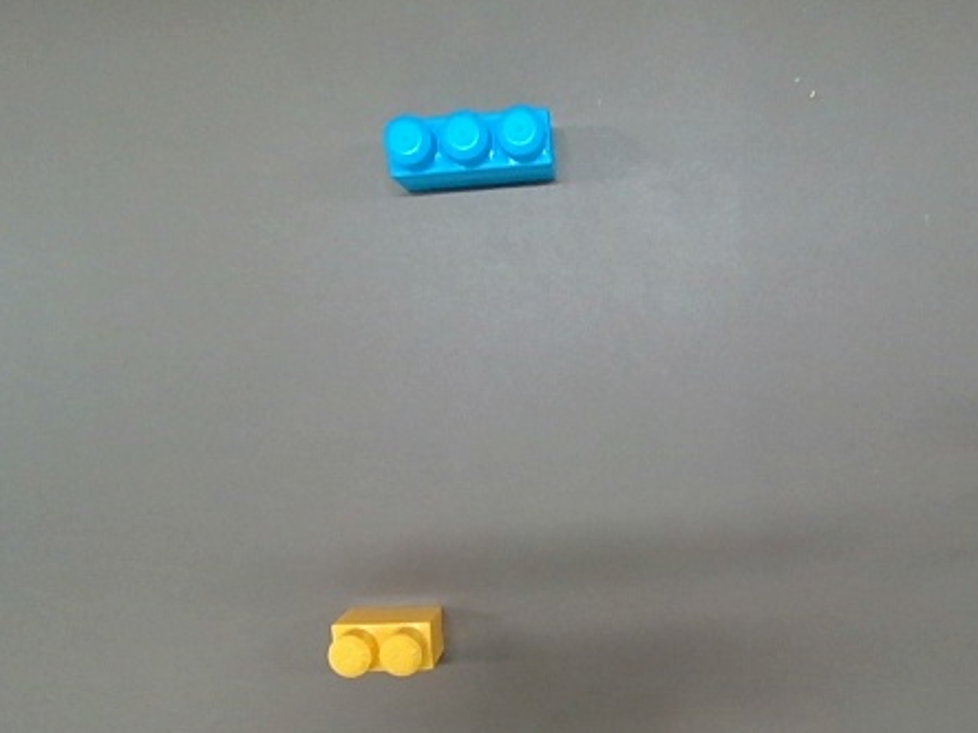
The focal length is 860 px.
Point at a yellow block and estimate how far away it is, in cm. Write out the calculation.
Pixel: (396, 643)
Endpoints: (331, 644), (441, 640)
Apparent size = sqrt((441 - 331)^2 + (644 - 640)^2) = 110 px
Real size ≈ 6.6 cm
Distance = focal length * real size / apparent size = 860 * 6.6 / 110 = 51.6 cm
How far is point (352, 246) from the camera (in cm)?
53.5
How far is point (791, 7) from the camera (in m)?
0.510
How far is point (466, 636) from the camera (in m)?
0.569
